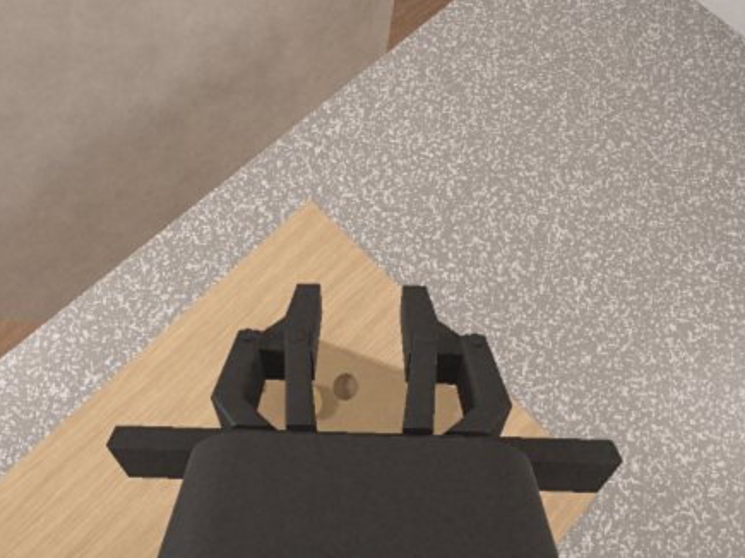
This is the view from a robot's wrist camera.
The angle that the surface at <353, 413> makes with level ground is 0°.
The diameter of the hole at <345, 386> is 2.0 cm.
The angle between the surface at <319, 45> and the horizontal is 90°.
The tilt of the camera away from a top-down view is 10°.
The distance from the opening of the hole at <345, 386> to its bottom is 0.7 cm.
